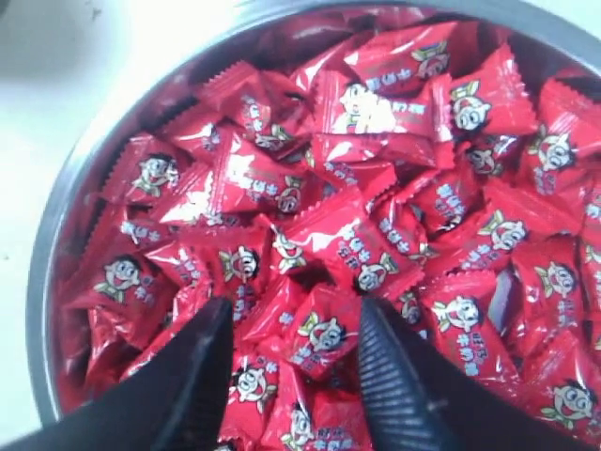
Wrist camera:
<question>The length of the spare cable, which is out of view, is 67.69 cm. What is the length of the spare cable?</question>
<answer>The spare cable is 67.69 cm long.</answer>
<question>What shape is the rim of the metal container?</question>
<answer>The rim of the metal container is round.</answer>
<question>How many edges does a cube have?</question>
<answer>Twelve edges</answer>
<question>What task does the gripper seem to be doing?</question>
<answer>It seems to be reaching in to pick up a wrapped candy.</answer>
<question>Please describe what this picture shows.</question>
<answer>A dark two-fingered gripper is held over a round metal bowl full of small candies in shiny red wrappers printed with a cartoon face and Chinese characters.</answer>
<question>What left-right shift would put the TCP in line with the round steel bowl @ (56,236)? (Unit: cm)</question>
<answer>left 8.2cm</answer>
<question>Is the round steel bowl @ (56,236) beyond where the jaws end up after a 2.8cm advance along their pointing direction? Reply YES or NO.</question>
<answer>YES</answer>
